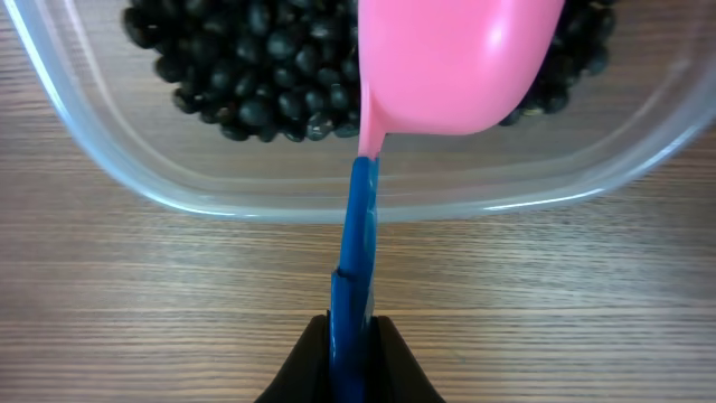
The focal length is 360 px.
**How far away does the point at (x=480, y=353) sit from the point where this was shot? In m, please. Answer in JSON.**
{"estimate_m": 0.22}

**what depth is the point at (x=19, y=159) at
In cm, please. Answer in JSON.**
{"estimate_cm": 18}

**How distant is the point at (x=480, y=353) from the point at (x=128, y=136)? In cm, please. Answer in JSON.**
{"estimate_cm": 23}

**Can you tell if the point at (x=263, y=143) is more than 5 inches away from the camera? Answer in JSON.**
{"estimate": true}

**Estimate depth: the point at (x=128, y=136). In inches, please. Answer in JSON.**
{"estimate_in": 7}

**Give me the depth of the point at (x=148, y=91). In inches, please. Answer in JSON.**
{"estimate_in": 6}

